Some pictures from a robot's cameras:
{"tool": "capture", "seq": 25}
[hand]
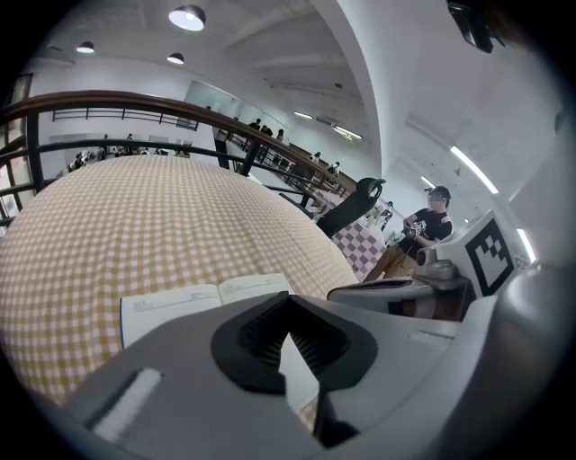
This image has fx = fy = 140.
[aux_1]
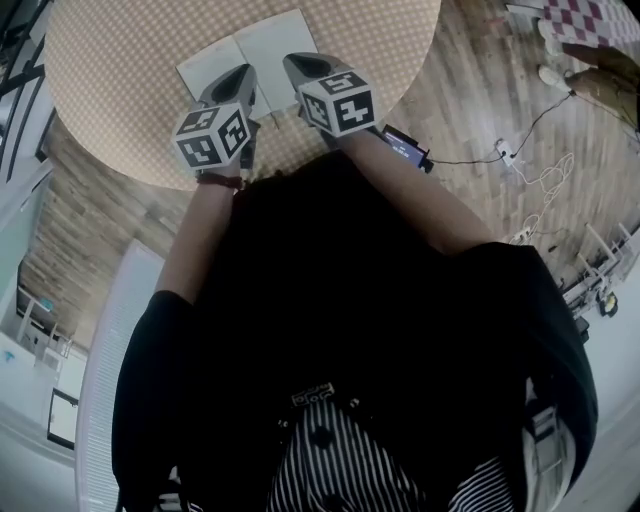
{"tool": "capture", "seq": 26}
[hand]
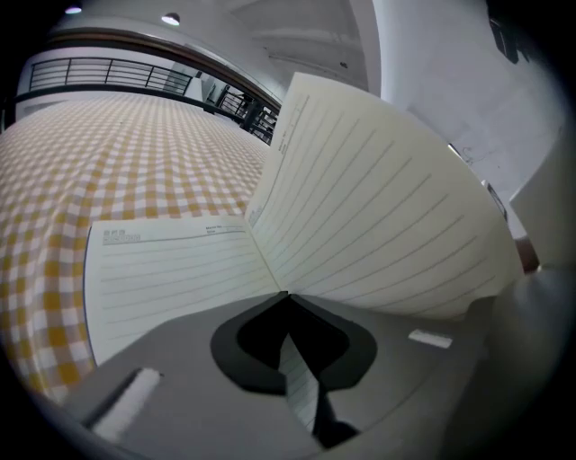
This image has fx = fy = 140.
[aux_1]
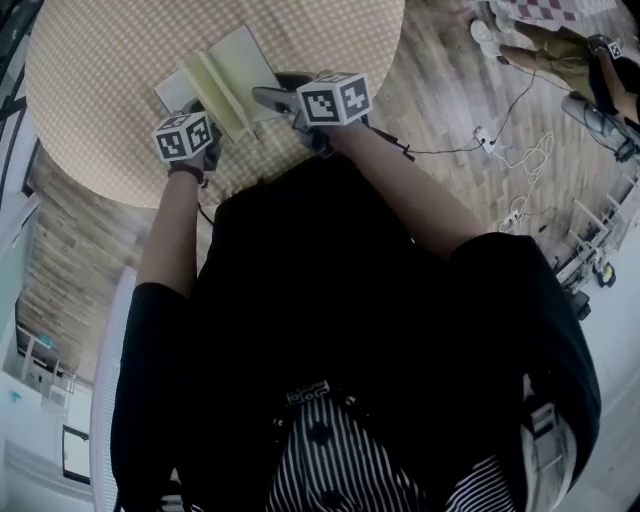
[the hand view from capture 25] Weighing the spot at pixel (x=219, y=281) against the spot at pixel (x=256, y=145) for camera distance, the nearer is the spot at pixel (x=219, y=281).
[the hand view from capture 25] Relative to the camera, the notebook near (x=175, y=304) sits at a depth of 15 centimeters.
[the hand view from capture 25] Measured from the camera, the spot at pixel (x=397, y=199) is 502 centimeters away.
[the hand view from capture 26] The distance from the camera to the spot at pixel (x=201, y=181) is 16 centimeters.
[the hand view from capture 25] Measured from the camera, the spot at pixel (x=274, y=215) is 50 centimeters away.
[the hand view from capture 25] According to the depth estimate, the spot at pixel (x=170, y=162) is 41 centimeters from the camera.
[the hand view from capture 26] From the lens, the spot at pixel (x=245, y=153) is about 33 centimeters away.
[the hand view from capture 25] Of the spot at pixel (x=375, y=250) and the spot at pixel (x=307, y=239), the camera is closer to the spot at pixel (x=307, y=239).
